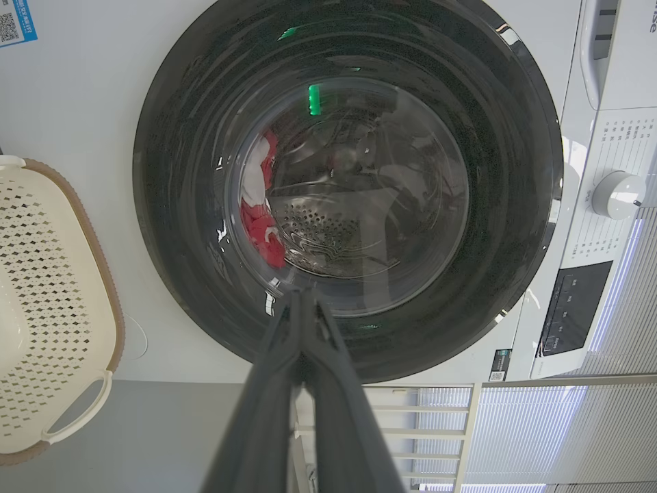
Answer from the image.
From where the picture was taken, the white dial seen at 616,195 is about 15 inches away.
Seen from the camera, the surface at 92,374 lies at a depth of 16 inches.
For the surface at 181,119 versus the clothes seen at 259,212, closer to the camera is the surface at 181,119.
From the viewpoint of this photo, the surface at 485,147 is 13 inches away.
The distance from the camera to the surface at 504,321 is 18 inches.
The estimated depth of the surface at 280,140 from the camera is 17 inches.
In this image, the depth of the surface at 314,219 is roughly 18 inches.
